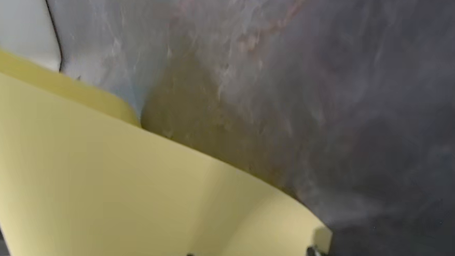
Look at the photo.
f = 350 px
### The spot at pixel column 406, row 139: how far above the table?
~0.0 cm

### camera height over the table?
~5.8 cm

